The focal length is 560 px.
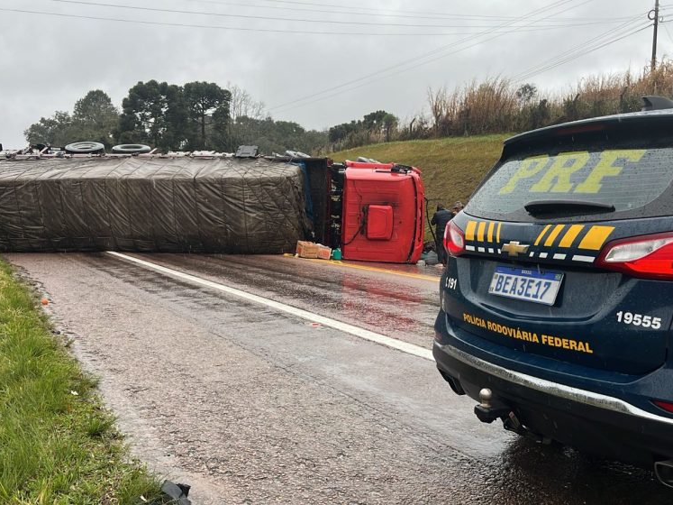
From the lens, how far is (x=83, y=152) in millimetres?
15954

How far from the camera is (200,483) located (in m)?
2.63

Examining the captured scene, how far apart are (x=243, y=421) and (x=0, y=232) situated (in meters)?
12.6

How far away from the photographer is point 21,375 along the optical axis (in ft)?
12.1

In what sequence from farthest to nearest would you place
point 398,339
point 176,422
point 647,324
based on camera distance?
point 398,339, point 176,422, point 647,324

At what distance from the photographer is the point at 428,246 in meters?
14.3

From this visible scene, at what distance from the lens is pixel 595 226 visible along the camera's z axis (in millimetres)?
2091

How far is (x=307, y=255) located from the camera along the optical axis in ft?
43.2

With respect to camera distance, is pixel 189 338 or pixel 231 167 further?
pixel 231 167

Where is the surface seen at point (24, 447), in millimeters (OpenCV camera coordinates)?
(-1465, 917, 2664)

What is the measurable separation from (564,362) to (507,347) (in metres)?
0.31

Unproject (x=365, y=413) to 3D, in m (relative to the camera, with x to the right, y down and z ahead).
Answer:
(0.18, 0.99, 3.45)

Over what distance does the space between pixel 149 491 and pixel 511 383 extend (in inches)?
63.2

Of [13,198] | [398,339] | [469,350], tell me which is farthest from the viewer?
[13,198]

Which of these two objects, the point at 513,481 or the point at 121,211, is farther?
the point at 121,211

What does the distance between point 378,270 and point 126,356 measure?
6.72 meters

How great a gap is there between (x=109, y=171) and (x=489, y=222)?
12.8m

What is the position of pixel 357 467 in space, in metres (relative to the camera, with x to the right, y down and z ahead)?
(0.10, 1.08, 2.80)

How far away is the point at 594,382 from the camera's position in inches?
78.6

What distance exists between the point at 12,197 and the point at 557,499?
46.1 ft

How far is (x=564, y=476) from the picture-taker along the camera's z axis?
8.70 ft

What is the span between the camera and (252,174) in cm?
1325
